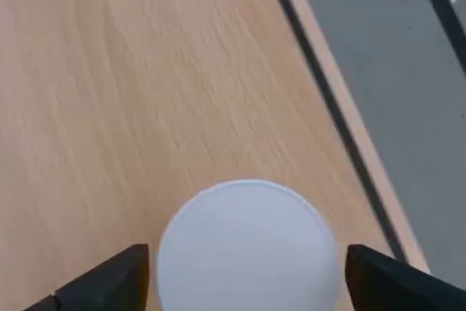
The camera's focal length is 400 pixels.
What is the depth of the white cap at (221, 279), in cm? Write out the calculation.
Real size ~ 4.4 cm
Opposite edges: (158, 291), (336, 258)
Apparent size = sqrt((336 - 158)**2 + (291 - 258)**2) = 181 px
Distance = focal length * real size / apparent size = 400 * 4.4 / 181 = 9.7 cm
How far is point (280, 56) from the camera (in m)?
0.17
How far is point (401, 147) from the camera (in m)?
0.96
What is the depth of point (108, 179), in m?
0.16
